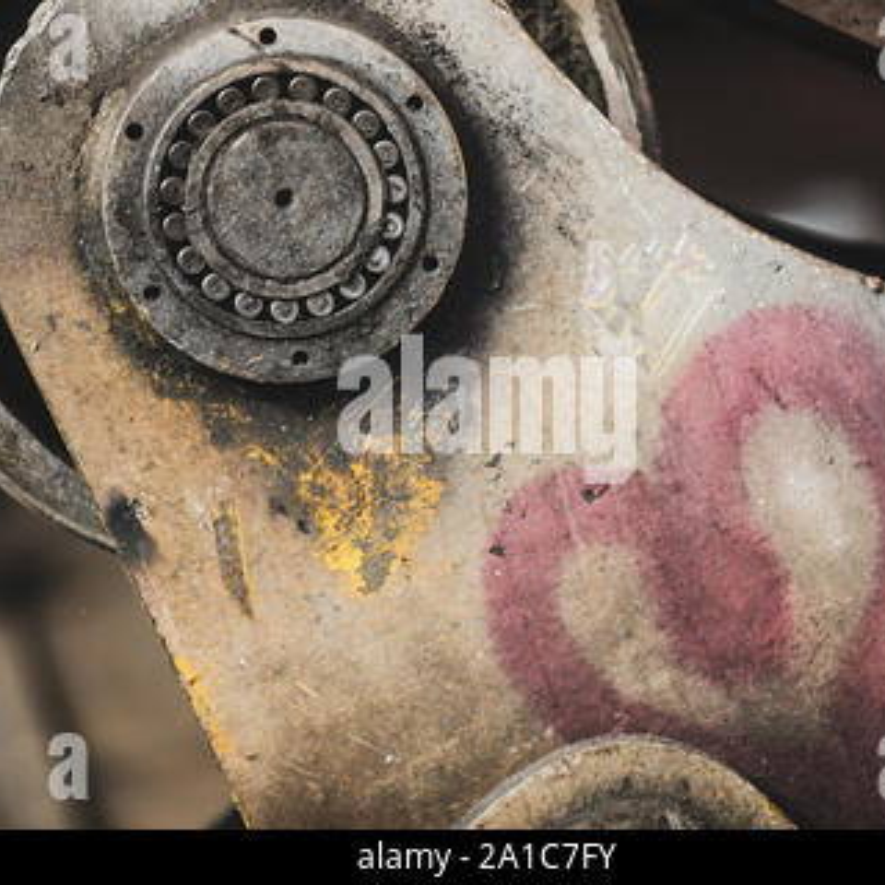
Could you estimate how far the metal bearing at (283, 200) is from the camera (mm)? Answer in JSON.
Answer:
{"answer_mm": 1030}
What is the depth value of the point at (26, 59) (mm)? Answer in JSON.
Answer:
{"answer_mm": 1047}
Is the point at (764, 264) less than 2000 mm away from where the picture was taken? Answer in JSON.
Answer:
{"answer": true}
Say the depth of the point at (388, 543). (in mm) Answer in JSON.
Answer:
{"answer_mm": 1082}
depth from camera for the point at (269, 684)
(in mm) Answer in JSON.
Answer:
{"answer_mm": 1081}
